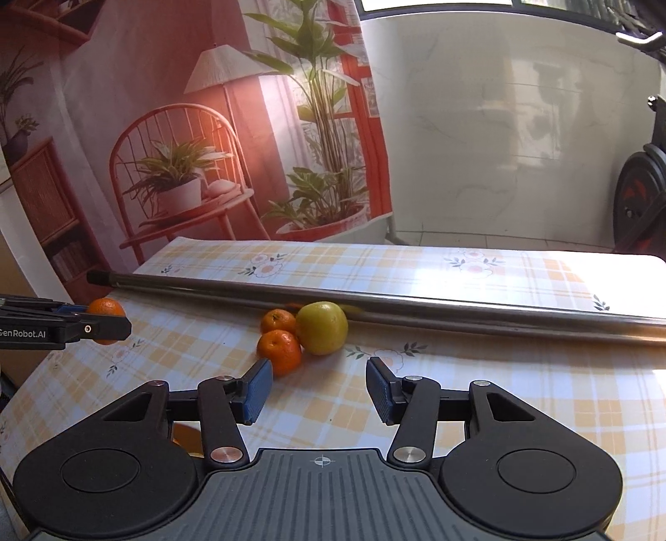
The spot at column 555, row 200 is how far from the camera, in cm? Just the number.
99.0

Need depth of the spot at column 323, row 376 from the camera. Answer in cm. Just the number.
25.7

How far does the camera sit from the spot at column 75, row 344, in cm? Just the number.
37.8

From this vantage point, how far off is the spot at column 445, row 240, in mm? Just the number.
1277

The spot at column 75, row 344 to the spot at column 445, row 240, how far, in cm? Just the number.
133.8

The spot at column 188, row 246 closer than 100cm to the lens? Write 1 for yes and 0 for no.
1

